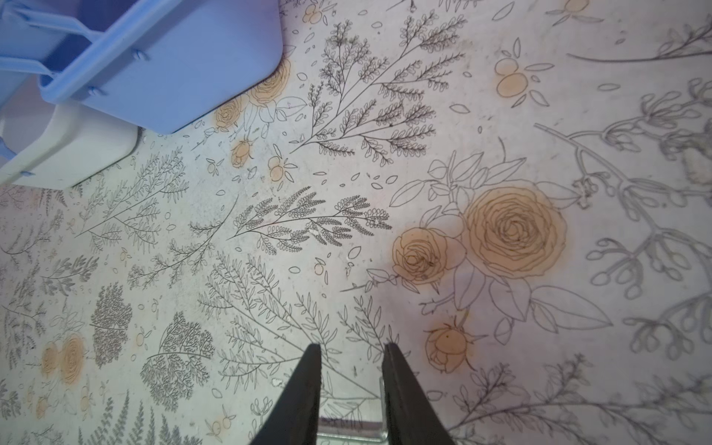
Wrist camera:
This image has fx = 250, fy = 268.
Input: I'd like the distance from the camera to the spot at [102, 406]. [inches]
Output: About 7.7 inches.
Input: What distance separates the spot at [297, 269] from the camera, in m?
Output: About 0.149 meters.
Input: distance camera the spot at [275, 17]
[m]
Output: About 0.174 meters.
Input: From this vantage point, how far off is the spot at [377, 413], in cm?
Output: About 11.9 centimeters.
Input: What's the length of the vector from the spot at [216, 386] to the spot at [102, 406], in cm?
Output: About 12.4 centimeters.
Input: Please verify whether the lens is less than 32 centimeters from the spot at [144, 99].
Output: Yep.
